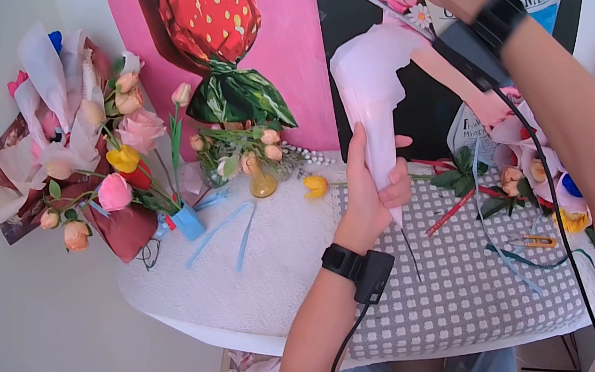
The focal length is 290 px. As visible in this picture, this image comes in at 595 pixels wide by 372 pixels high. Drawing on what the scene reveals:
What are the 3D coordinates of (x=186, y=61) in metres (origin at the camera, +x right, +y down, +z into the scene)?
(-0.229, -0.240, 0.505)

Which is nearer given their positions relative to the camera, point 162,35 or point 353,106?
point 353,106

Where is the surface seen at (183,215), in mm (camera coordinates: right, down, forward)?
(-214, 53, 509)

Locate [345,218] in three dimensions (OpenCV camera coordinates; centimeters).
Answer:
(6.3, 4.2, 37.3)

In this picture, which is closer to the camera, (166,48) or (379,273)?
(379,273)

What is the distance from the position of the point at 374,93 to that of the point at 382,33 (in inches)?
3.50

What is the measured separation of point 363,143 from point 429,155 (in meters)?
0.225

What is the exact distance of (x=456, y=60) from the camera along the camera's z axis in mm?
197

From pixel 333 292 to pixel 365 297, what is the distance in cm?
4.3

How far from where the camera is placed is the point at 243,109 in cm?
57.9

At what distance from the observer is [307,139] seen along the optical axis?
61.4cm

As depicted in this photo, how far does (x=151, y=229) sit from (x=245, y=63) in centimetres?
40.3

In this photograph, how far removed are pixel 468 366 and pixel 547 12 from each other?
0.803 metres

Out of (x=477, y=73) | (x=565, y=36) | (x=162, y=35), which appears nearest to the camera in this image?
(x=477, y=73)

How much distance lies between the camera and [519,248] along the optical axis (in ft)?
1.200

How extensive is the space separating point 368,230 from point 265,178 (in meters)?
0.264

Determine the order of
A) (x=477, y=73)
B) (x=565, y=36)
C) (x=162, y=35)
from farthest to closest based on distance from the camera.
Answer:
(x=162, y=35), (x=565, y=36), (x=477, y=73)

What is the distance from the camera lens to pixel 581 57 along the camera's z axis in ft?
0.937

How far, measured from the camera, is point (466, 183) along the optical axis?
46.9 cm

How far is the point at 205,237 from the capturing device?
549 millimetres

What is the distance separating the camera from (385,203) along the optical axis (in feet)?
1.255

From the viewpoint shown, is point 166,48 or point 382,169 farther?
point 166,48

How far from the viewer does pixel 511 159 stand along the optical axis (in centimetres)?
46.7
